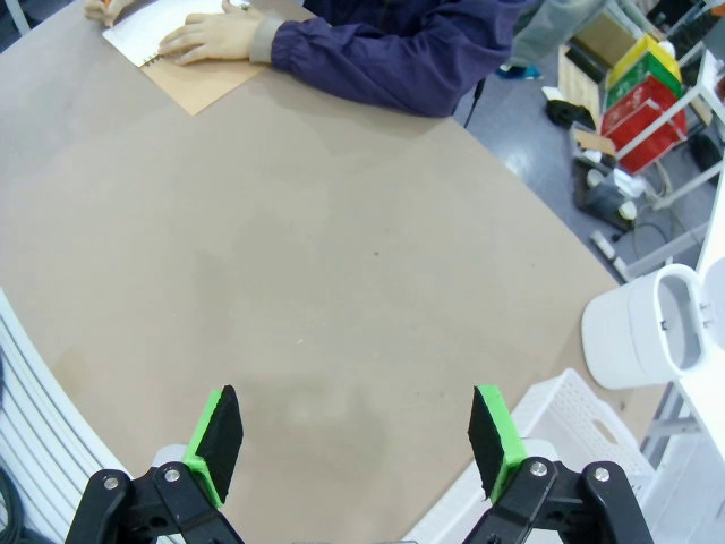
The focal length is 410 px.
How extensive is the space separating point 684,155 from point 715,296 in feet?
8.59

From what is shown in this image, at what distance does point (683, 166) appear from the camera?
80.79 inches

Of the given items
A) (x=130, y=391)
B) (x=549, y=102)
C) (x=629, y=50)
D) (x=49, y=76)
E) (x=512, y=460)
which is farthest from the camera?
(x=629, y=50)

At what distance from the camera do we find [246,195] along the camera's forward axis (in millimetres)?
450

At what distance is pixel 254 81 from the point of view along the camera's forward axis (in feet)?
1.64

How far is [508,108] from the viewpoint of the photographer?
5.826ft

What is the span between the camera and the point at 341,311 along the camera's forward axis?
0.43 meters

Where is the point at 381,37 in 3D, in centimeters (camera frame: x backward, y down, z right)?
(-47.6, -32.1, 2.4)

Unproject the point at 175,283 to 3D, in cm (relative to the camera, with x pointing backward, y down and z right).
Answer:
(-40.6, 0.2, -20.0)

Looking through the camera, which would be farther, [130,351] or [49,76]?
[49,76]

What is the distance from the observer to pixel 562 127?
1834 mm

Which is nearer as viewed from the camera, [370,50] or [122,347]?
[122,347]

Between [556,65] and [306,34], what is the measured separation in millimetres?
2193

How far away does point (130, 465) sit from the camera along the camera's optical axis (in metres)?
0.34

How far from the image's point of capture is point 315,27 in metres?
0.45

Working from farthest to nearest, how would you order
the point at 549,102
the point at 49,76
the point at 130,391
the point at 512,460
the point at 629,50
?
the point at 629,50, the point at 549,102, the point at 49,76, the point at 130,391, the point at 512,460

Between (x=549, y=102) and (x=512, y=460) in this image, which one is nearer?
(x=512, y=460)

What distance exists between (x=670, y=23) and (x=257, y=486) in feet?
11.93

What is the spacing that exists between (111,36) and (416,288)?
607 millimetres

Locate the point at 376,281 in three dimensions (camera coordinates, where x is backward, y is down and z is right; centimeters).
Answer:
(-45.2, 0.0, 1.5)

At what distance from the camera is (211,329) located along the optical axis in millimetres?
402

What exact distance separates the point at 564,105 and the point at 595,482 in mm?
2208

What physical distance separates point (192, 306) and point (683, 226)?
101.16 inches
